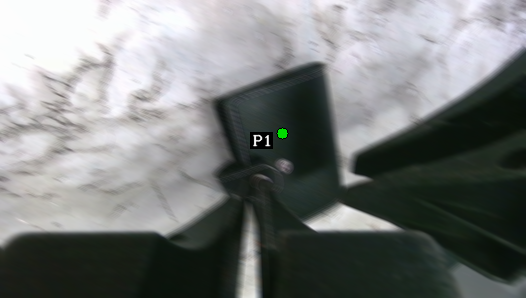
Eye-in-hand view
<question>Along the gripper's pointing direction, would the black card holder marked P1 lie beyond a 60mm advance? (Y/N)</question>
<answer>N.</answer>
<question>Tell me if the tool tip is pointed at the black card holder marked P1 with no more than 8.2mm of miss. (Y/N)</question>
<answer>N.</answer>
